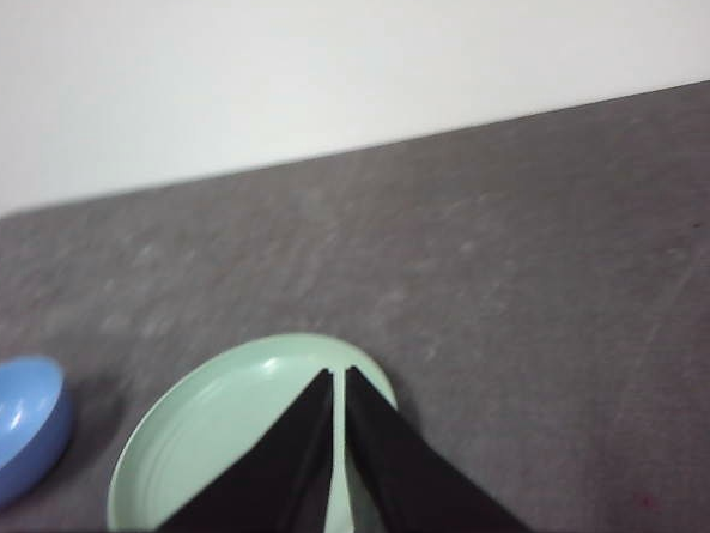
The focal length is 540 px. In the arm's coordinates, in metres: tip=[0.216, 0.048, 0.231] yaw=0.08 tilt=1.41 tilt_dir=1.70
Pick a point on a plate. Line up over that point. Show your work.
Plate: pixel (225, 443)
Going straight down, the gripper lands: below the image
Offset right in the image ≈ -0.151 m
Offset up in the image ≈ 0.183 m
Image right, in the arm's axes = (cos(yaw), sin(yaw)) = (cos(0.08), sin(0.08)) = (0.997, 0.080)
Image up, in the arm's axes = (-sin(yaw), cos(yaw)) = (-0.080, 0.997)
Move = offset right × image right + offset up × image up = -0.151 × (0.997, 0.080) + 0.183 × (-0.080, 0.997) = (-0.165, 0.170) m
New position = tip + move = (0.216, 0.048) + (-0.165, 0.170) = (0.051, 0.218) m
Distance to move = √((-0.165)² + 0.170²) = 0.237 m
Already lined up (within 0.02 m)? 0.237 ≥ 0.02, so no
